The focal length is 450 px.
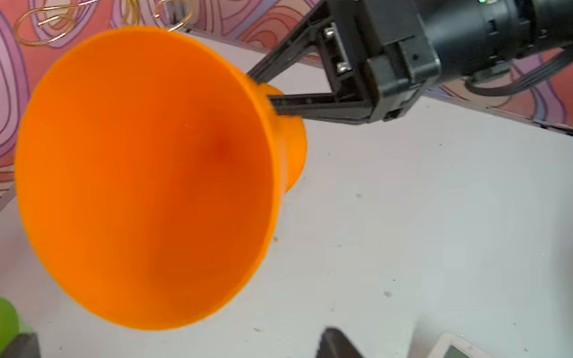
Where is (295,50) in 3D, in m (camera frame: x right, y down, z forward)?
(0.004, -0.073, 0.273)

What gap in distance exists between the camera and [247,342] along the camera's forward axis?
0.53 m

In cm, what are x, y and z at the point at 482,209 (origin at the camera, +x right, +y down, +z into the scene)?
(22.8, 2.7, 64.3)

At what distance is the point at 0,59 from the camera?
567 millimetres

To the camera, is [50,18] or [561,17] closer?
[561,17]

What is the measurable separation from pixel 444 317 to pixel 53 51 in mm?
634

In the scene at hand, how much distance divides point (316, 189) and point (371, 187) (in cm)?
7.0

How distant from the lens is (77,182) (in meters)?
0.15

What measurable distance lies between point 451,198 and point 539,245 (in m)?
0.10

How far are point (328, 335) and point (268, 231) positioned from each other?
4.3cm

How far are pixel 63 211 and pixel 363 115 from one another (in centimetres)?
17.8

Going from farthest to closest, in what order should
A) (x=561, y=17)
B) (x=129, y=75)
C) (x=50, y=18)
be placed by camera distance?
1. (x=50, y=18)
2. (x=561, y=17)
3. (x=129, y=75)

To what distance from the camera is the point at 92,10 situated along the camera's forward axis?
70.2 cm

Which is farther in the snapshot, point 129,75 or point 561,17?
point 561,17

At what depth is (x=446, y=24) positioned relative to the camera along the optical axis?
0.831 ft

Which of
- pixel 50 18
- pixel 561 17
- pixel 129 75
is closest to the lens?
pixel 129 75

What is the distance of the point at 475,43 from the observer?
25.8 centimetres

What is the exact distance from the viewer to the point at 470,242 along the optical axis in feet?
2.02

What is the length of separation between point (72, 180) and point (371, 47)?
0.17 meters

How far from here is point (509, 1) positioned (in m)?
0.25

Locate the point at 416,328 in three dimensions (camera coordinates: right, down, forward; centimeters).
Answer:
(12.6, 14.2, 55.5)

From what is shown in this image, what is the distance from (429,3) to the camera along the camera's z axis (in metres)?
0.25
